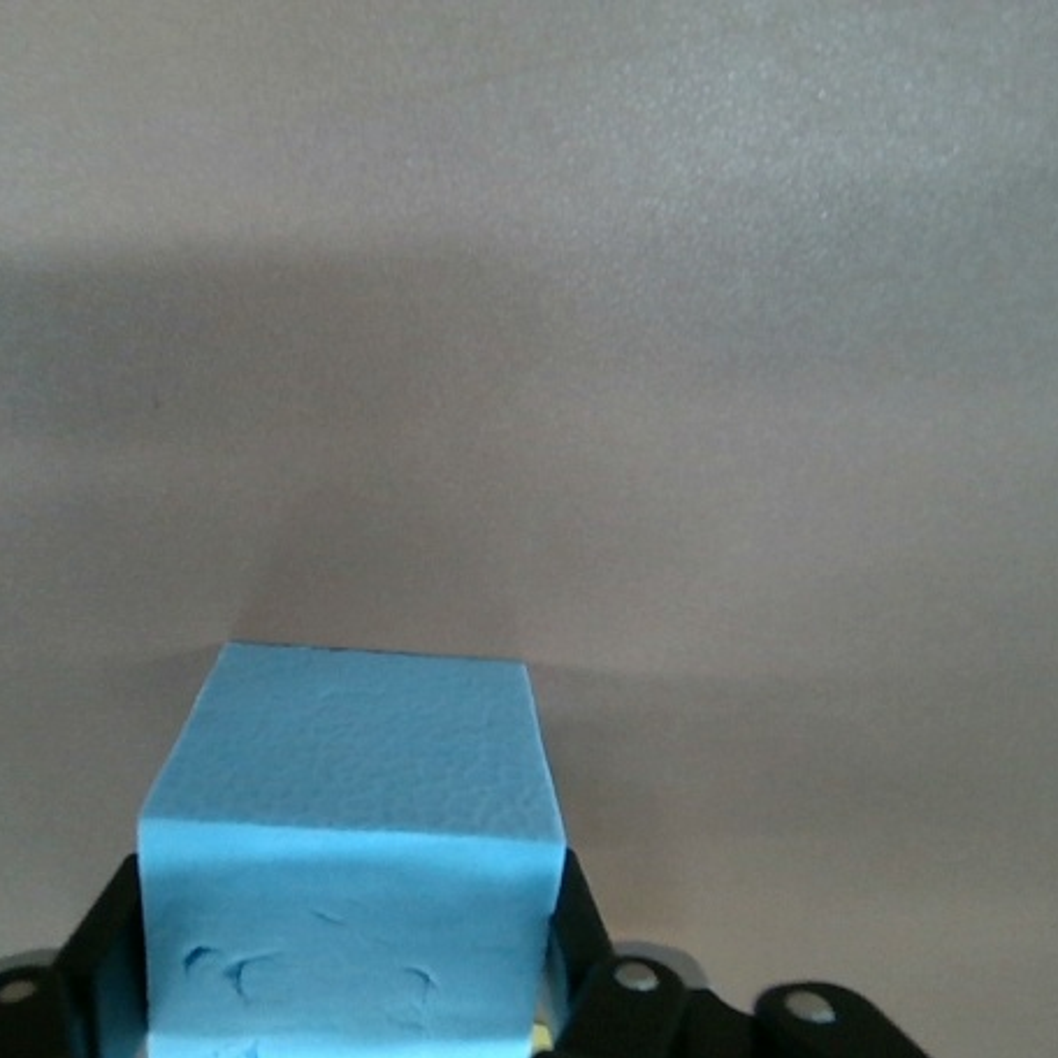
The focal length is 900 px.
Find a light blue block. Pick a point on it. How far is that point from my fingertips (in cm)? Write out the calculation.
Where the fingertips would meet: at (350, 887), depth ~ 16.4 cm
Light blue block: at (353, 829), depth ~ 12.6 cm
Forward = object depth - fingertip depth = 12.6 - 16.4 = -3.8 cm
Right of the fingertips ~ 0.3 cm
Down from the fingertips ~ -2.2 cm
Distance = sqrt(forward**2 + right**2 + down**2) = sqrt((-3.8)**2 + 0.3**2 + (-2.2)**2) = 4.4 cm
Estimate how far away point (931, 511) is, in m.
0.165
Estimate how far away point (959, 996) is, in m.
0.203
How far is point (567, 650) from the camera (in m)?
0.176
